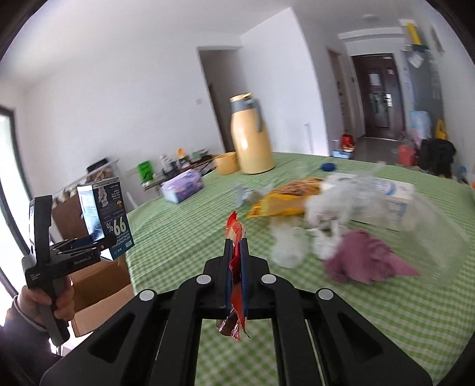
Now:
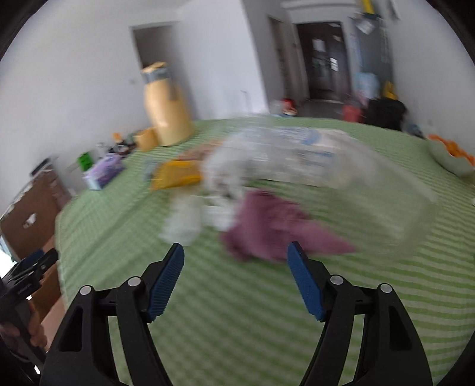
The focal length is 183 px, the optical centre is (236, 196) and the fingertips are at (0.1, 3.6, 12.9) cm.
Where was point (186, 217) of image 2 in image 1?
[291, 245]
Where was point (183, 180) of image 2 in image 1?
[284, 211]
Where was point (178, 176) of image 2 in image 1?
[279, 207]
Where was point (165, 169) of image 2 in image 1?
[267, 199]
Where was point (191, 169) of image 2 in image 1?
[290, 202]
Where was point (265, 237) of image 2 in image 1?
[365, 265]
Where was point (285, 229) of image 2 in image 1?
[380, 260]
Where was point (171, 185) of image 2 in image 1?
[272, 215]
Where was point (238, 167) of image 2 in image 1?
[336, 208]
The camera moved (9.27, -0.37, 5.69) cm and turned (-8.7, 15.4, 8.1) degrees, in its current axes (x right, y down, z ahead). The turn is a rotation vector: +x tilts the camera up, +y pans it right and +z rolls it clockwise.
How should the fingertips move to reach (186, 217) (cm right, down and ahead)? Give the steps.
Same point in image 1: (291, 245)
Lens distortion: too large to triangulate
Estimated depth: about 28.3 cm
Right of the camera: about -7.9 cm
Down from the camera: about 3.4 cm
Offset = (right, down, depth) - fingertips = (-7.9, 3.4, 28.3) - (0.1, 3.6, 12.9) = (-8.0, -0.2, 15.4) cm
Is that point where the fingertips would close? no
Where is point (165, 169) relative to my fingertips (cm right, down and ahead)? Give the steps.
Same point in image 1: (267, 199)
Lens distortion: too large to triangulate
Estimated depth: about 30.6 cm
Right of the camera: about -12.6 cm
Down from the camera: about -4.9 cm
Offset = (right, down, depth) - fingertips = (-12.6, -4.9, 30.6) - (0.1, 3.6, 12.9) = (-12.7, -8.5, 17.7) cm
Is that point where the fingertips would close? no
